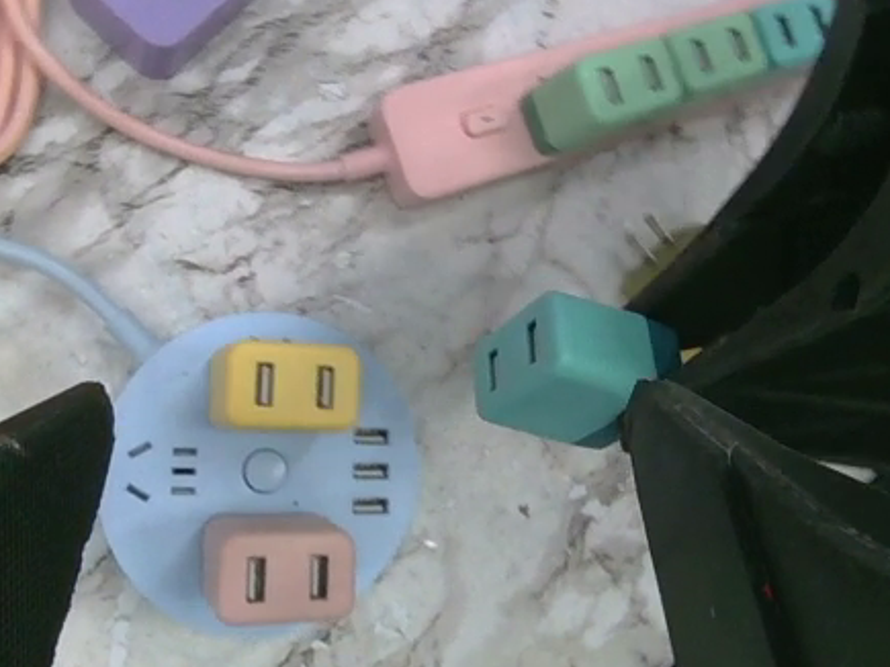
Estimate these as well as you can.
Prompt: Quick one: tapping the small yellow plug seen at (287,385) to move it nearer the pink power strip. right or left side, as seen in the image?
Response: left

Prompt: Suppose the pink power strip were placed in the teal two-prong plug seen at (565,359)'s spot. Would it appear larger in the camera image than it does now?
Response: yes

Prompt: Between the claim that the pink power strip is further left than the small yellow plug seen at (287,385) and the claim that the small yellow plug seen at (287,385) is further left than the pink power strip, which is correct, the first claim or the second claim?
Response: the second claim

Prompt: Suppose a haze effect is added that grows stronger toward the top of the picture; which of the pink power strip or the small yellow plug seen at (287,385) looks hazier?
Response: the pink power strip

Prompt: Gripper shoves the teal two-prong plug seen at (565,359) sideways, camera view: which way does it go, right or left?
Response: right

